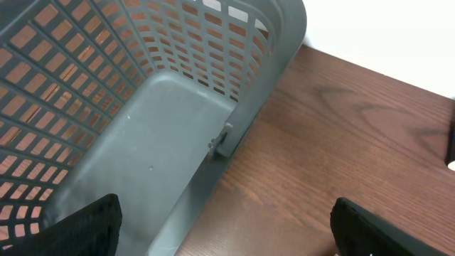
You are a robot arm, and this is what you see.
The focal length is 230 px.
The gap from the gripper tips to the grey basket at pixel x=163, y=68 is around 41.0cm.
